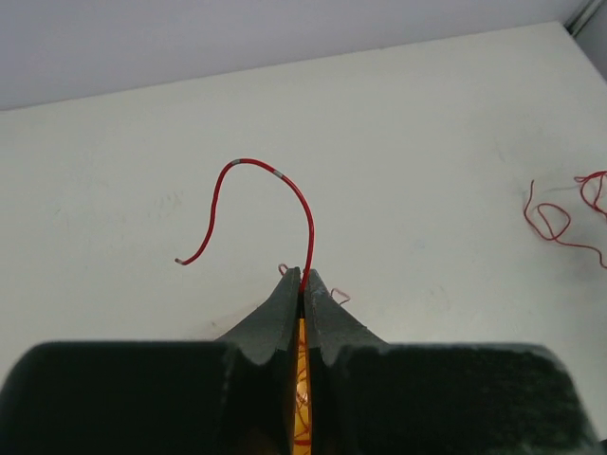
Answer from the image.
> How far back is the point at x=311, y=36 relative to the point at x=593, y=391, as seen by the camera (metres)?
0.162
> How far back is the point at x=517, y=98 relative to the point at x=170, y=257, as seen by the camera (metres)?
0.156
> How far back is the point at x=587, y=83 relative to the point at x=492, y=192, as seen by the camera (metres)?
0.110
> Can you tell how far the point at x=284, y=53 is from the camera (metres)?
0.661
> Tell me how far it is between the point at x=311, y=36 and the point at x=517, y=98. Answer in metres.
0.392
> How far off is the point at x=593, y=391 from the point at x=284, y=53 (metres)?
0.696
